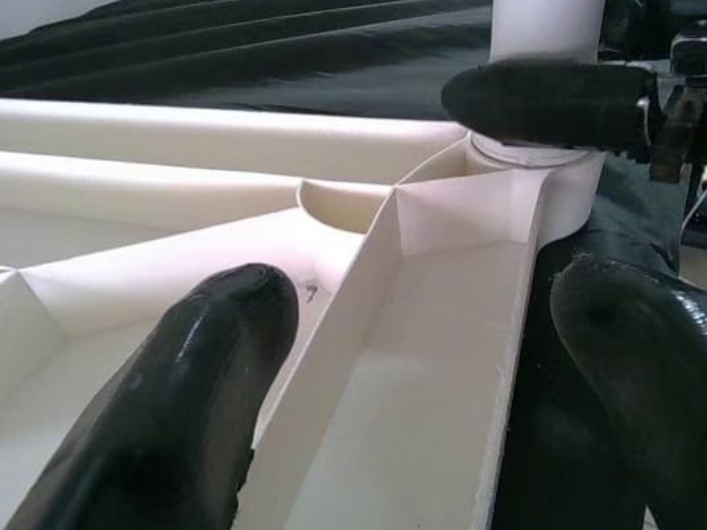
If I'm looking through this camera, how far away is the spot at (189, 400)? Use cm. 6.3
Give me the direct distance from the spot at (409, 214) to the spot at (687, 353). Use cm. 14.7
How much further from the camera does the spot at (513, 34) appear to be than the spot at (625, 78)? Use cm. 2.9
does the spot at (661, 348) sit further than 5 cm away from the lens yes
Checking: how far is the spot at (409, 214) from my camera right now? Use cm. 20.6
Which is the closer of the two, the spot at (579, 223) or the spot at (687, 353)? spot at (687, 353)
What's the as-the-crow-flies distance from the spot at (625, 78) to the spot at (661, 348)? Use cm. 11.7
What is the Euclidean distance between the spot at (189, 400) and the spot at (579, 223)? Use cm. 19.5
